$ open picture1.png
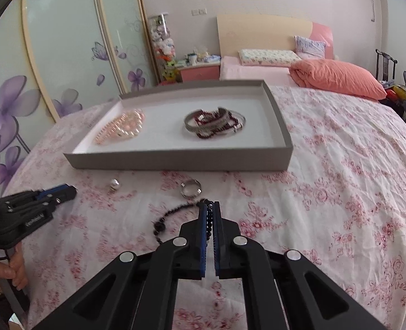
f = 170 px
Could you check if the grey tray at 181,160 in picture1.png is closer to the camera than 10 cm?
no
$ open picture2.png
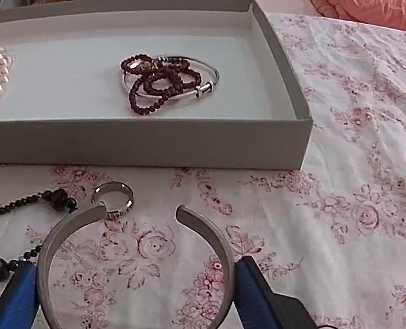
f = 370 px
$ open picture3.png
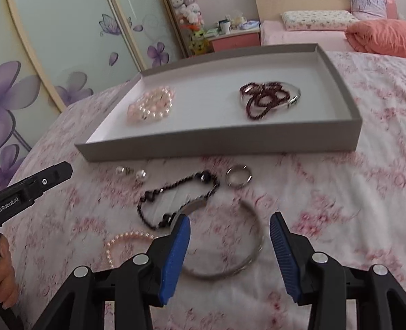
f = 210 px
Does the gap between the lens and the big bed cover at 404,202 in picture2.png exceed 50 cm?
no
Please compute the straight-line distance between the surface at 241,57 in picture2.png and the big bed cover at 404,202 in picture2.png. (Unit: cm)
18.0 cm
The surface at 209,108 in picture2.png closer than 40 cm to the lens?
yes
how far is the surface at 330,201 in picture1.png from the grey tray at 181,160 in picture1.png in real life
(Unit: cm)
16.4 cm
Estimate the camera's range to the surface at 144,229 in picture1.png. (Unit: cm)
15.1 cm
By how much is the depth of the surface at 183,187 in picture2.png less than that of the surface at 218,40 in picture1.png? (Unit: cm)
150.7 cm
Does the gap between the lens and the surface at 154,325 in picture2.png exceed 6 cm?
yes
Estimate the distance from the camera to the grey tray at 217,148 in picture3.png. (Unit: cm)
18.8 cm
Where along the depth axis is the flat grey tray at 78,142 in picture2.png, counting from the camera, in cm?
18.8 cm
